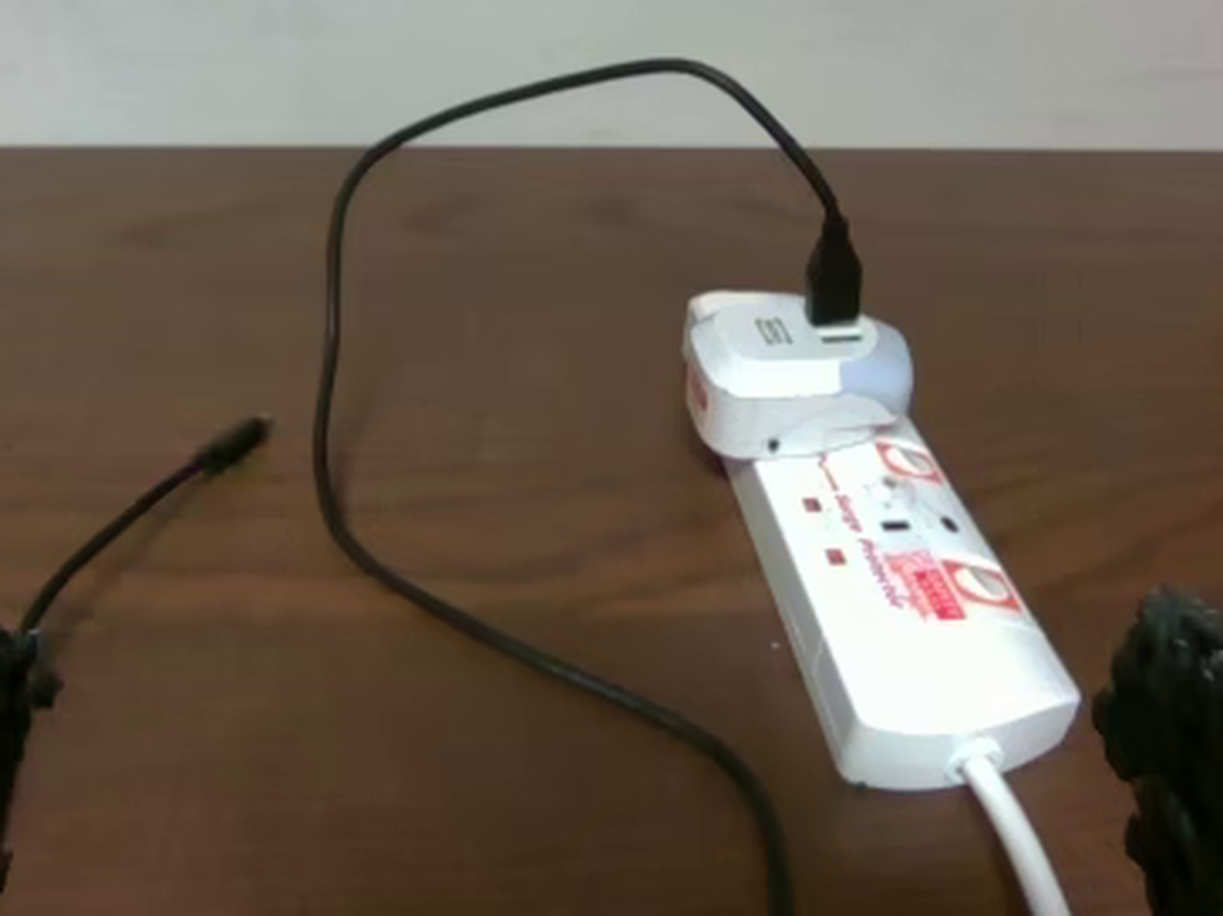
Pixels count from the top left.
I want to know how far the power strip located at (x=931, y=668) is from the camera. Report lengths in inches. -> 11 inches from the camera.
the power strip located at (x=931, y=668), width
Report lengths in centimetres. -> About 6 centimetres across.
